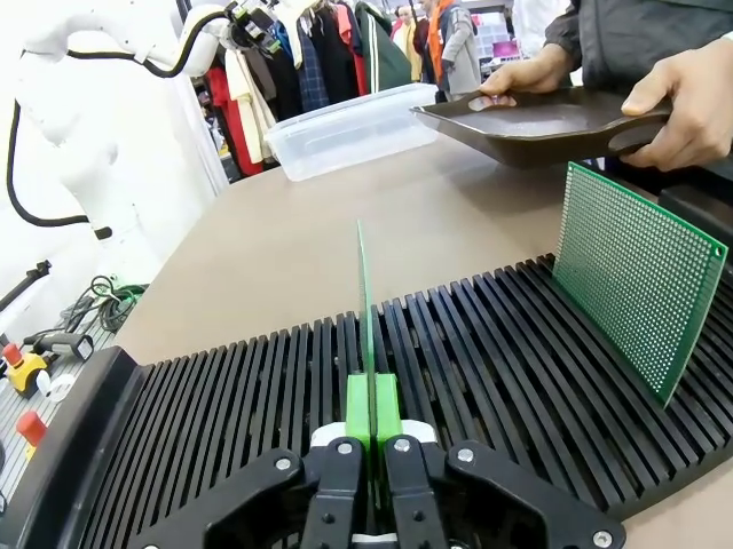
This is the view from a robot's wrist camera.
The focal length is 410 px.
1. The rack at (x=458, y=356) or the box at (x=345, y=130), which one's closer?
The rack.
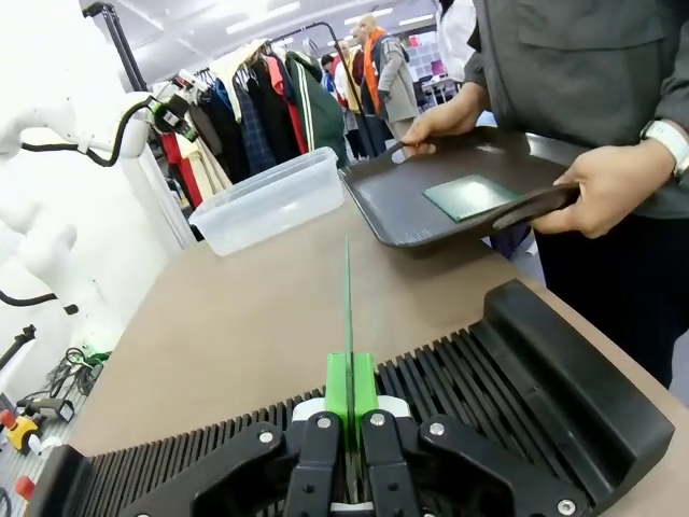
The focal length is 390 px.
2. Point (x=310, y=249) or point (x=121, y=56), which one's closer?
Point (x=310, y=249).
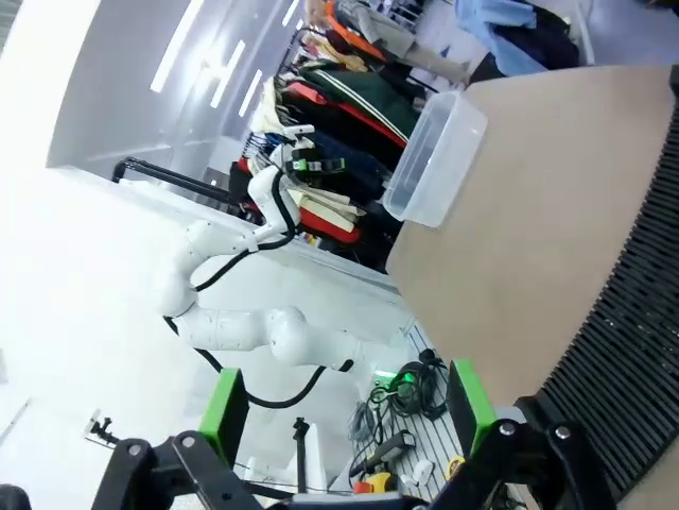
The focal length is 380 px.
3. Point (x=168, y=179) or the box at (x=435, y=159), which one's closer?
The box at (x=435, y=159).
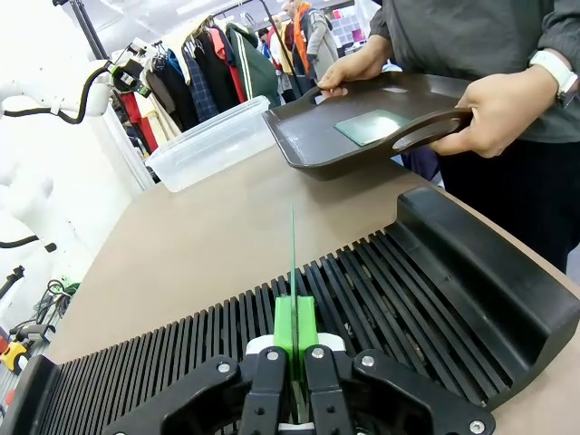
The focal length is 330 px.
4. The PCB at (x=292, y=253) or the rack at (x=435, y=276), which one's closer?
The rack.
